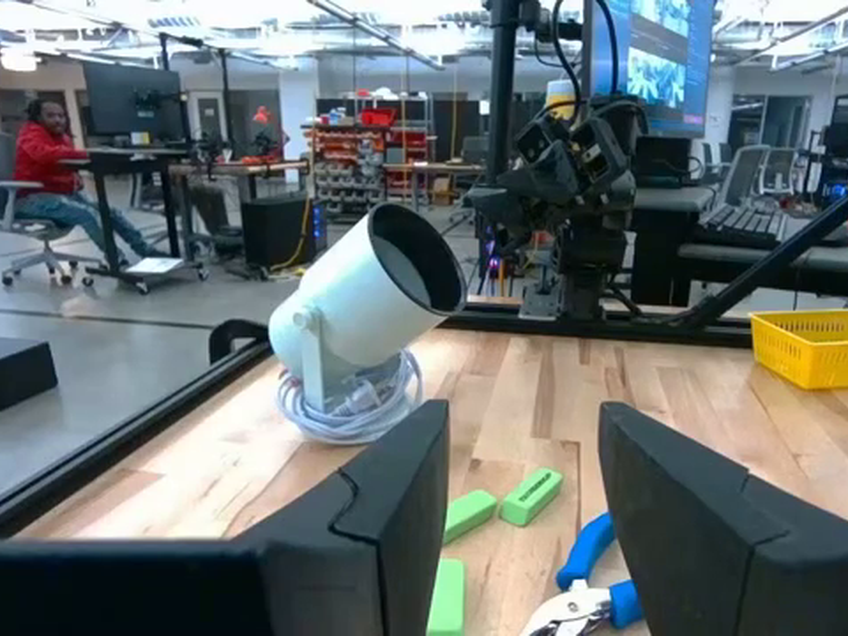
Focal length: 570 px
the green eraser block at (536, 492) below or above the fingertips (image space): Below
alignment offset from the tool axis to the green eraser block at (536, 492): Right 1 inch and down 6 inches
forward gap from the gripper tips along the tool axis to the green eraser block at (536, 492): 7 inches
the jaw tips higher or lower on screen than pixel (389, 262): Lower
